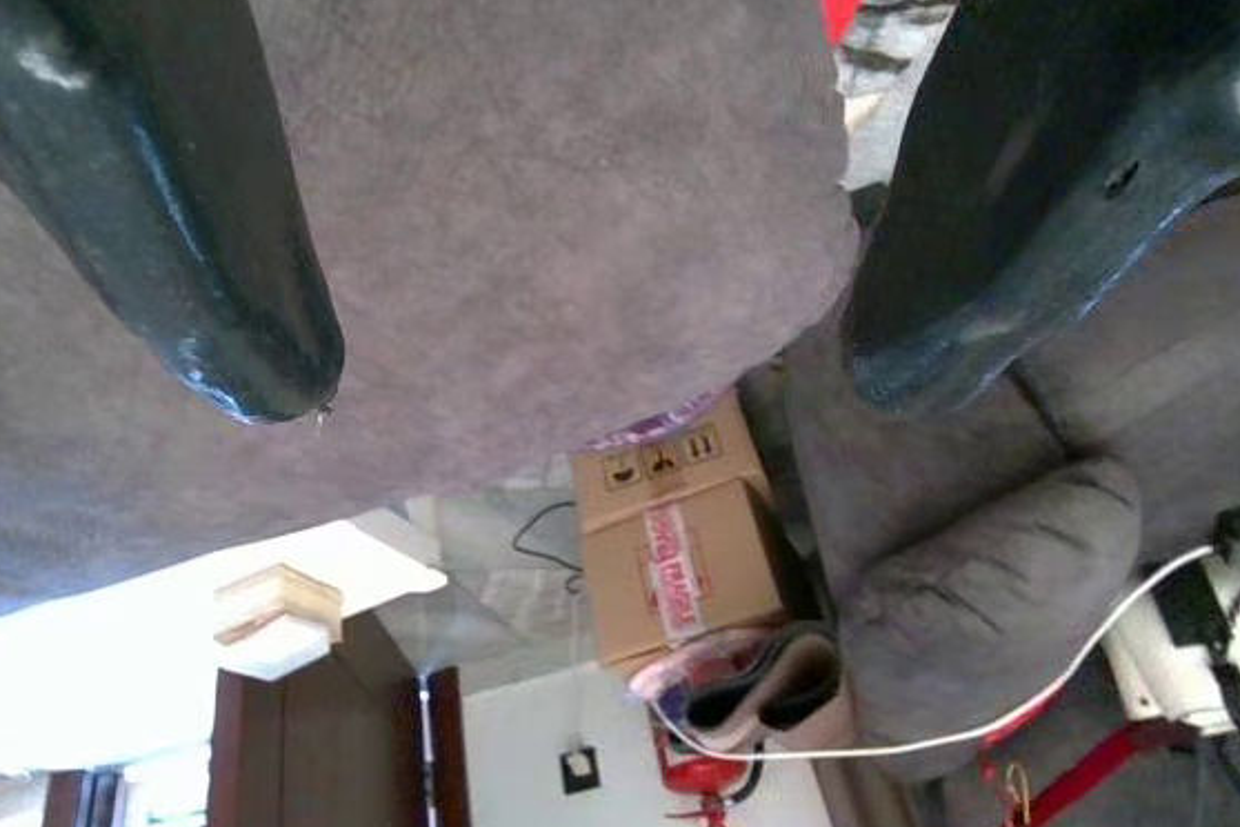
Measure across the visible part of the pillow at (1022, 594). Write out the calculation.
Real size ≈ 29.0 cm
Opposite edges: (854, 685), (1138, 532)
Size in the image = √((1138 - 854)² + (685 - 532)²) = 323 px
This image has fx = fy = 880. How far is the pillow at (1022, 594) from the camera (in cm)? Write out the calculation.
Distance = focal length × real size / size in the image = 880 × 29.0 / 323 = 79.0 cm
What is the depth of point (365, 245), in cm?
29.5
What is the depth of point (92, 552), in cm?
41.8
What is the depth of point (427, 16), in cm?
26.1
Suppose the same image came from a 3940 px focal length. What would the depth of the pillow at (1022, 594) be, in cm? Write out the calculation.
Distance = focal length × real size / size in the image = 3940 × 29.0 / 323 = 353.7 cm
